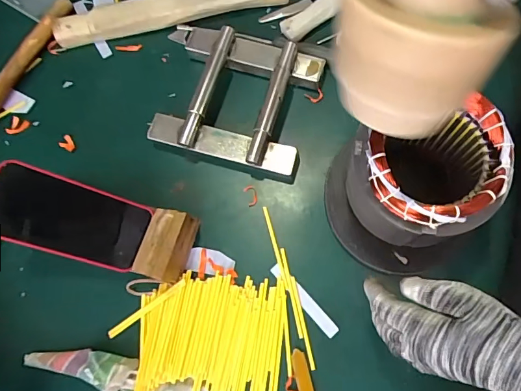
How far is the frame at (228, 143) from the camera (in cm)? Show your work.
Endpoints: (170, 36), (321, 80)
Physical size: about 21.2 cm
Apparent size = sqrt((321 - 170)^2 + (80 - 36)^2) = 157 px
Focal length: about 410 px
Distance = focal length * physical size / apparent size = 410 * 21.2 / 157 = 55.4 cm
